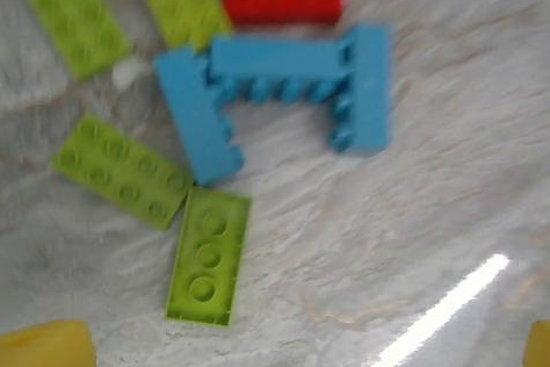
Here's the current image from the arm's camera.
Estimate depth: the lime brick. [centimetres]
22.3
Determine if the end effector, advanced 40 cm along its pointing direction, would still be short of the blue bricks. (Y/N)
N
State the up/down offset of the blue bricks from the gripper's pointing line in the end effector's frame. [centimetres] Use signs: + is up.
1.2
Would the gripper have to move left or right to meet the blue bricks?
left
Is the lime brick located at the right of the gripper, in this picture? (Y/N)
N
